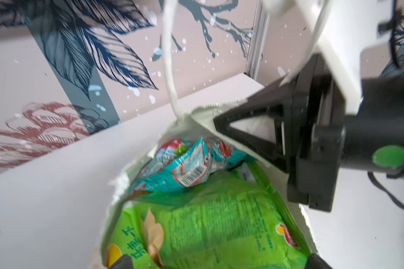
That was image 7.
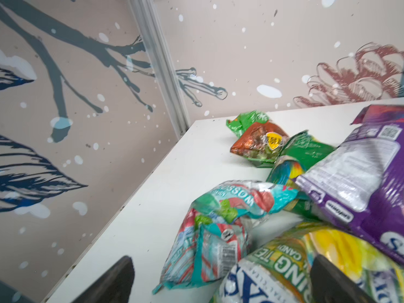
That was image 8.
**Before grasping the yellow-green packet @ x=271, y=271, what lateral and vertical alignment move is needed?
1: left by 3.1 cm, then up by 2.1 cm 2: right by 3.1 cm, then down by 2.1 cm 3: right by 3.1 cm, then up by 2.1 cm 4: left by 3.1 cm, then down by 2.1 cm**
2

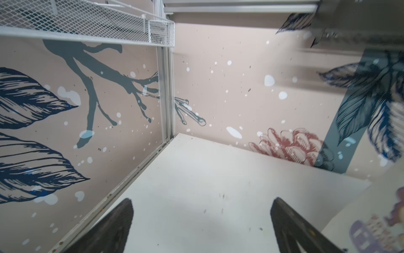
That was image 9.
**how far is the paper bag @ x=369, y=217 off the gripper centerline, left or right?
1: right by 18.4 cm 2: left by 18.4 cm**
1

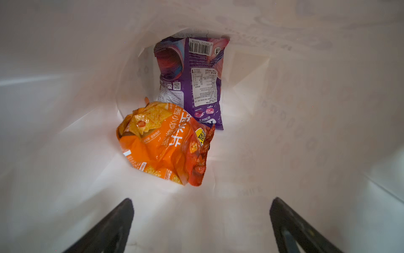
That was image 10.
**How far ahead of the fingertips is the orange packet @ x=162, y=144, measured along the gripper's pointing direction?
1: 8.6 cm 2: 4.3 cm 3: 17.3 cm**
1

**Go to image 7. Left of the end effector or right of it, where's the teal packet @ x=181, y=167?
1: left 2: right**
1

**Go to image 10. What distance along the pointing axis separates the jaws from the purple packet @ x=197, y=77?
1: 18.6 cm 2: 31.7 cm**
1

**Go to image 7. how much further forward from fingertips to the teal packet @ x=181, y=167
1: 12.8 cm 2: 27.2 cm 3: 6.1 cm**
1

